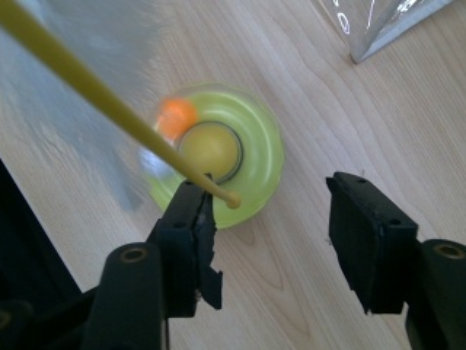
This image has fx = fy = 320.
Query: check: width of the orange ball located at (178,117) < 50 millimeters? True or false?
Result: true
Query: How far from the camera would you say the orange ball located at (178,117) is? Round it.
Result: roughly 18 centimeters
